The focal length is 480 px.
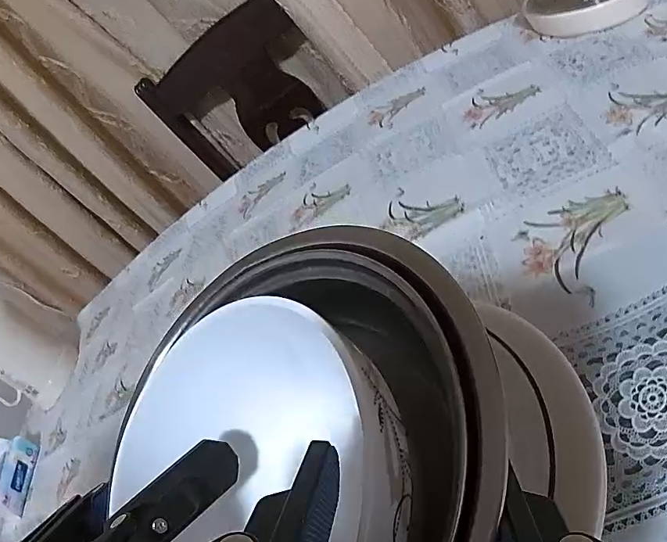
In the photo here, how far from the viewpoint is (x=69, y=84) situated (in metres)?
0.839

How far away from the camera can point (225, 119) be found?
3.082ft

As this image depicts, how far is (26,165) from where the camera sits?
892 mm

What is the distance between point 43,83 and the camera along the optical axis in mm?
779

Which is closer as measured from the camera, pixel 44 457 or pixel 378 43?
pixel 44 457

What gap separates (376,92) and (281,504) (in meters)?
0.570

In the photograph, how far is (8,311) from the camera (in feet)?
2.122

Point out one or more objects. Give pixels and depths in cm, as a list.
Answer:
- dark metal bowl [470,405]: 9.7 cm

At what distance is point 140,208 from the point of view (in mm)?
981

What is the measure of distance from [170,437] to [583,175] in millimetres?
286

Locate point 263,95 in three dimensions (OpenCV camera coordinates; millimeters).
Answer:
(-138, -333, 866)

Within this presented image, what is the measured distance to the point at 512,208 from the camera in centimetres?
30.7

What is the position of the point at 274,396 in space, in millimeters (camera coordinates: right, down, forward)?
(-20, 40, 153)

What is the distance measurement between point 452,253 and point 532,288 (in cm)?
7.3

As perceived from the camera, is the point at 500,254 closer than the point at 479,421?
No

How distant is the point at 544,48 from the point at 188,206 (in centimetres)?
83.1

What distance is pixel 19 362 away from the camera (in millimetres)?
642

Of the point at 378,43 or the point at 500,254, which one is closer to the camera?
the point at 500,254
